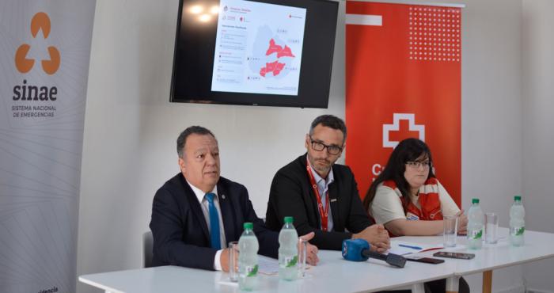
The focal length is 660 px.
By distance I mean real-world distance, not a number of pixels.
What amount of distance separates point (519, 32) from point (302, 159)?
10.4ft

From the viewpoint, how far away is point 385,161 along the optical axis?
16.6 ft

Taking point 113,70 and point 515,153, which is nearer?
point 113,70

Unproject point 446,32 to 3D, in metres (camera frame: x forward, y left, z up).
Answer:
(5.28, -1.35, 0.90)

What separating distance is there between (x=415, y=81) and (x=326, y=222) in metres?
1.99

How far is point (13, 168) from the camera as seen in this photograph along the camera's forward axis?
3.12 meters

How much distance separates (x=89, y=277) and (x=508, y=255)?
1930 millimetres

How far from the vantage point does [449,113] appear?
5.28 m

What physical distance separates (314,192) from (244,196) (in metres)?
0.53

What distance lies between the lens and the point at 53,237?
10.9 ft

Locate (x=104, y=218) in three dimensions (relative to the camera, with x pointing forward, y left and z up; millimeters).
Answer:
(4004, 1044, -432)

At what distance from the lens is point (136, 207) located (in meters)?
4.18

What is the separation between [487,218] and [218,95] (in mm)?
1865

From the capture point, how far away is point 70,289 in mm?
3482

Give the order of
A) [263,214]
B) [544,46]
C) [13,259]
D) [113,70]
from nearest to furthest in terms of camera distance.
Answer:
[13,259]
[113,70]
[263,214]
[544,46]

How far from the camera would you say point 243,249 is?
7.98 feet

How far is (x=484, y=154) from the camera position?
5762 mm

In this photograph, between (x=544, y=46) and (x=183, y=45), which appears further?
(x=544, y=46)

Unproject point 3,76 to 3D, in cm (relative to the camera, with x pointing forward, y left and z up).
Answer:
(306, 126, 32)

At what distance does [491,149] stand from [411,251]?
9.58ft

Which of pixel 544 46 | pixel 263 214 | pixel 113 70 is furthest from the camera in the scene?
pixel 544 46

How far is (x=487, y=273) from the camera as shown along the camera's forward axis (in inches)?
139
